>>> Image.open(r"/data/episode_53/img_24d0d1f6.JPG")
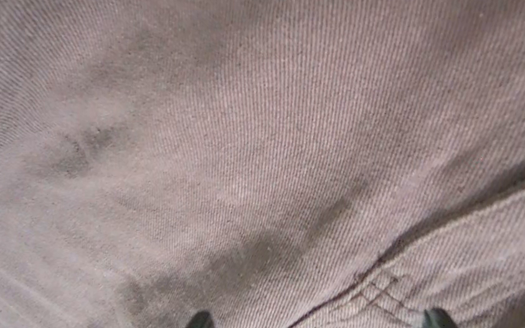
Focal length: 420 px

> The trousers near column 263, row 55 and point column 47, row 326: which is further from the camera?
point column 47, row 326
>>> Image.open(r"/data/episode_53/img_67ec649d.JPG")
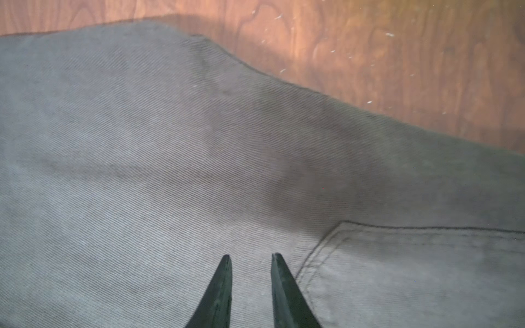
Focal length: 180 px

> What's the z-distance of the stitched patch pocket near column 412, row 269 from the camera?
It's about 123mm away.
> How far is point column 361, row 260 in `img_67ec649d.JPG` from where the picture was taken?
Approximately 129mm.
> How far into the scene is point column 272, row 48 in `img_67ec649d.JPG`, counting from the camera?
131mm, roughly.
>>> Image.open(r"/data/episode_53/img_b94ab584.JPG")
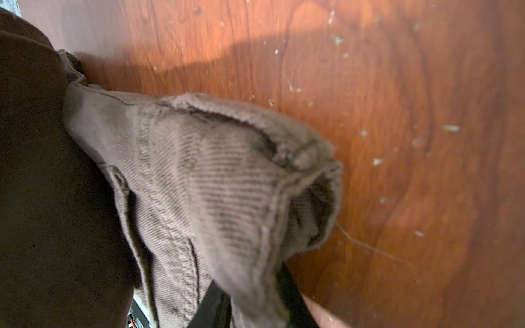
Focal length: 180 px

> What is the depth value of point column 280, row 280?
Roughly 63mm from the viewpoint.
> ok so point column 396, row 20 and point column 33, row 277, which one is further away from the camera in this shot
Point column 33, row 277 is the more distant one.
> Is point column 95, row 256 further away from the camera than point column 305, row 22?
Yes.
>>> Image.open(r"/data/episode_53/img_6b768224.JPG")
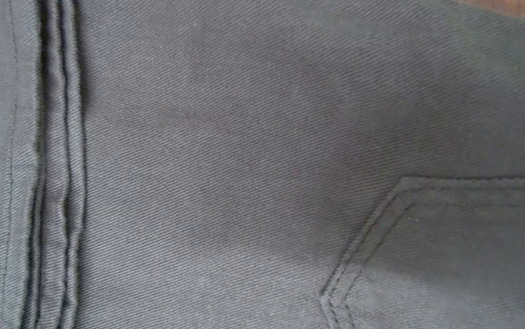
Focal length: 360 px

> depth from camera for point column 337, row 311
Point column 337, row 311 sits about 157mm away.
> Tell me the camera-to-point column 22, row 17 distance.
Around 159mm.
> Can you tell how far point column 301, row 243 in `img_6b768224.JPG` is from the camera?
158mm from the camera.
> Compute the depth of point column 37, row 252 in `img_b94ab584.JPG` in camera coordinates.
The camera is 101mm from point column 37, row 252 in `img_b94ab584.JPG`.
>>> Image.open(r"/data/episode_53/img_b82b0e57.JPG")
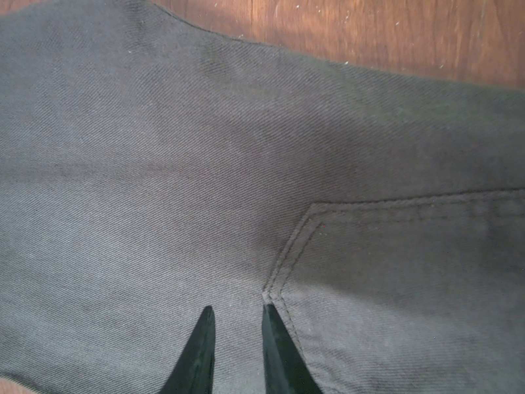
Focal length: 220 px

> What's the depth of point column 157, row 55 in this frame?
Looks like 130mm.
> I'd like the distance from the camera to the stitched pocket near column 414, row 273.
The camera is 131mm from the stitched pocket near column 414, row 273.
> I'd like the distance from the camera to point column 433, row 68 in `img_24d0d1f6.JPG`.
Depth: 112mm.
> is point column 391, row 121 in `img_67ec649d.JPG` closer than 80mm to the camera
No.
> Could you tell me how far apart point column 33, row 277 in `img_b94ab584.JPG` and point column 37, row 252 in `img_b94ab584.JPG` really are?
Roughly 12mm in a straight line.
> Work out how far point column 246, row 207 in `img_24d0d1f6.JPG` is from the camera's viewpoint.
About 180mm from the camera.
